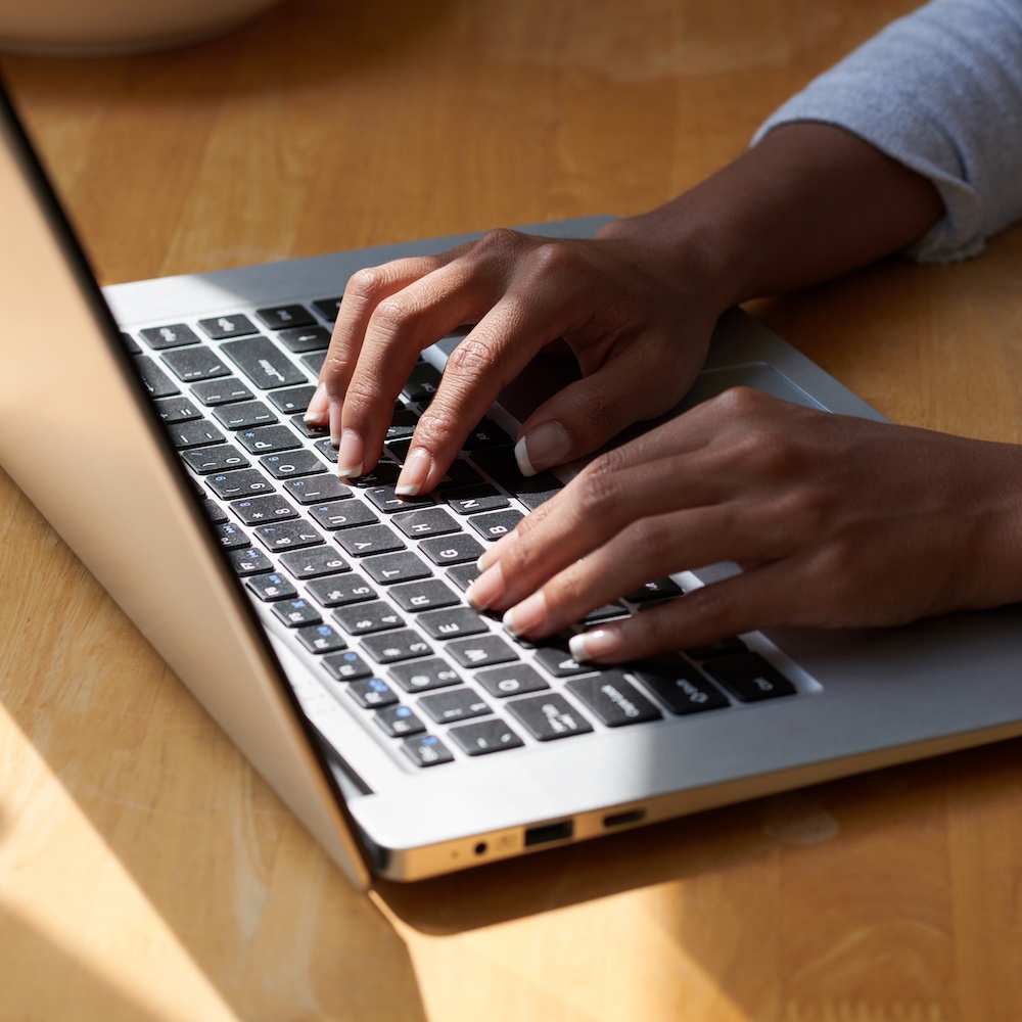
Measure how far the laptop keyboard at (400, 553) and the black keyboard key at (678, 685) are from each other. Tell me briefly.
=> roughly 10.2 centimetres
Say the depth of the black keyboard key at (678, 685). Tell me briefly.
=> The depth is 52.8 centimetres.
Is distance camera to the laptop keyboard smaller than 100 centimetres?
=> yes
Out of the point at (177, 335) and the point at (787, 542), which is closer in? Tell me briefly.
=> The nearer one is the point at (787, 542).
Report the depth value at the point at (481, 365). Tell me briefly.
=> The depth is 63.2 centimetres.
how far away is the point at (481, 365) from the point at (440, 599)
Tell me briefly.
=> Roughly 10.5 centimetres in a straight line.
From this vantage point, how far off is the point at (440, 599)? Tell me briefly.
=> 55.9 centimetres or so.
